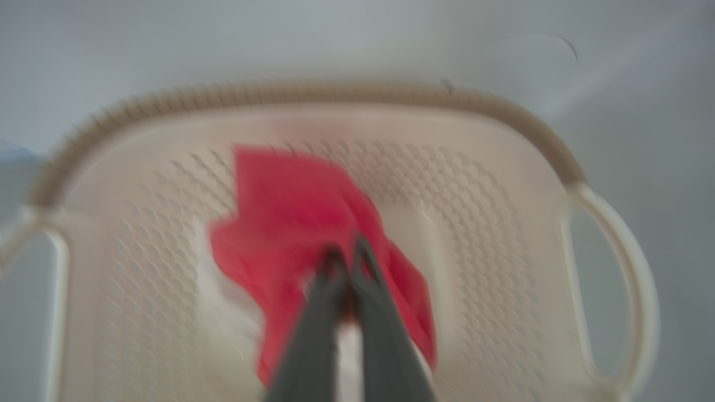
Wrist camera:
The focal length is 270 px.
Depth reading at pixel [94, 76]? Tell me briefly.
Its depth is about 0.18 m.
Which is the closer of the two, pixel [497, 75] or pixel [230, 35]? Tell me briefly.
Pixel [230, 35] is closer.
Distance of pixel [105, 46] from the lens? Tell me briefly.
0.15 m from the camera.
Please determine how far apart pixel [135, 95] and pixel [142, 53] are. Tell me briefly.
Straight line: 0.05 m.
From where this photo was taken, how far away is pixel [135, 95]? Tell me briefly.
0.20 m, roughly.
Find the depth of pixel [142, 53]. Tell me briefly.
Estimated at 0.16 m.
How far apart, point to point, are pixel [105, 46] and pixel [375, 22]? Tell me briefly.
I'd say 0.16 m.
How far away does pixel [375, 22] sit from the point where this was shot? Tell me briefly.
Close to 0.17 m.
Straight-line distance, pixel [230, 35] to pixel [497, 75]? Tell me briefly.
Somewhere around 0.23 m.
